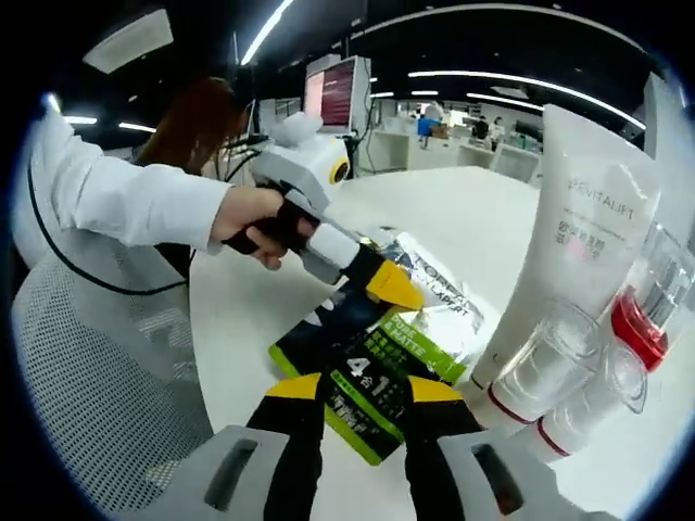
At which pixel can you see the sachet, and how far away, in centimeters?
(375,358), 15.3 centimeters

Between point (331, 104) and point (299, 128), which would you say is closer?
point (299, 128)

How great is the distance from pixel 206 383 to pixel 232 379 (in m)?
0.028

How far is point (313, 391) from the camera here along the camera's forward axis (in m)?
0.089

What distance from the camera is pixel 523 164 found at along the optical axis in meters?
1.322

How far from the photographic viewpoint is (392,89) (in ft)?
13.159

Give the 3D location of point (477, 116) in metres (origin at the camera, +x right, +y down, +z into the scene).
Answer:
(2.643, -3.527, 3.881)

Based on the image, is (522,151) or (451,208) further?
(522,151)

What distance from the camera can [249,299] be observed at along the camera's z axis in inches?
9.28

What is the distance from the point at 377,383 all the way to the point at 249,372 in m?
0.108

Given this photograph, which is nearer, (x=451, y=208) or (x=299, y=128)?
(x=299, y=128)

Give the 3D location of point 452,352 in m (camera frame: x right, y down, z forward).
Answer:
(0.065, 0.059, 0.148)

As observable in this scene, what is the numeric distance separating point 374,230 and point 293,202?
0.219 meters

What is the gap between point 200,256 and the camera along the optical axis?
31.3 cm

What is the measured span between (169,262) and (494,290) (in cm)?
43.7

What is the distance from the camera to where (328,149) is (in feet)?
0.541

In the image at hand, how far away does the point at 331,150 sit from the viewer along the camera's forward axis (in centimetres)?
16.7

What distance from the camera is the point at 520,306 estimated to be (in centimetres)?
8.6

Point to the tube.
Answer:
[564,261]
